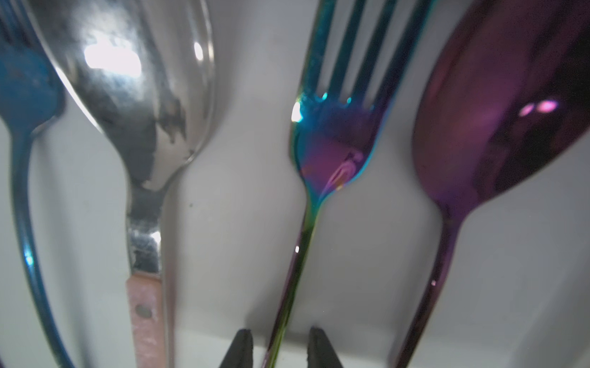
Measure the straight-line distance from the rainbow fork at (331,145) to the dark purple spoon at (500,119). (Unit: metres) A rough figure will do. Reply in plain English.
Roughly 0.04 m.
Measure the straight-line distance from point (492,367) to point (35,346). (Unit: metres) A rough figure will do. Reply in plain English.
Roughly 0.19 m.
Measure the straight-line distance from point (483,346) to point (407,239). (Unit: metres) A rough figure will do. Reply in plain English.
Roughly 0.05 m.
